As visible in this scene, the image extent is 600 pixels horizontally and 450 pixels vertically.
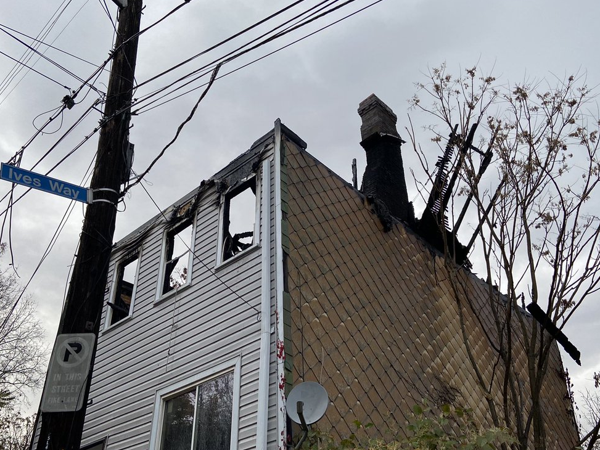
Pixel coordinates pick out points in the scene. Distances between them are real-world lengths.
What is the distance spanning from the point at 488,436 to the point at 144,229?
8.26 metres

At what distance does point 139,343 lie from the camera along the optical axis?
10622mm

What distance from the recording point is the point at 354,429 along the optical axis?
26.5 feet

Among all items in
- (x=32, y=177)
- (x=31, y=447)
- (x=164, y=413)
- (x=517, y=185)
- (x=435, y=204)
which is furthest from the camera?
(x=435, y=204)

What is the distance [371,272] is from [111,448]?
5074mm

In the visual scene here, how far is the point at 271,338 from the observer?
26.2 feet

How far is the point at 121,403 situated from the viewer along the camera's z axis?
10279mm

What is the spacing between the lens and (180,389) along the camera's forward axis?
9.12 meters

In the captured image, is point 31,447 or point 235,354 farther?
point 31,447

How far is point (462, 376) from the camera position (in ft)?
36.6

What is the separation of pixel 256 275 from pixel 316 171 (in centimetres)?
238

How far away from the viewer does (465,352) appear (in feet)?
38.2

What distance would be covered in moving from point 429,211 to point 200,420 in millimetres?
6838

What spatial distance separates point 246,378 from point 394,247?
4562 mm

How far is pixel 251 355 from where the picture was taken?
8197 millimetres

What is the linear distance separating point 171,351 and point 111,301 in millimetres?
2952

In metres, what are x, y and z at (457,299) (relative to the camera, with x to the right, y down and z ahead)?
(1.98, 0.94, 7.84)

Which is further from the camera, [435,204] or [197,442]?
[435,204]

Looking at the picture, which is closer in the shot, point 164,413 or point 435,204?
point 164,413

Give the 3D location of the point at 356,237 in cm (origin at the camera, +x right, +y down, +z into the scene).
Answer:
(96, 20, 1055)

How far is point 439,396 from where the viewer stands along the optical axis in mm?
10172

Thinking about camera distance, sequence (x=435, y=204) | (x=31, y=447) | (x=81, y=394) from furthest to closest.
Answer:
(x=435, y=204), (x=31, y=447), (x=81, y=394)

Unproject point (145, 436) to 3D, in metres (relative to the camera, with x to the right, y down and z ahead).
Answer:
(-2.32, 3.18, 9.37)
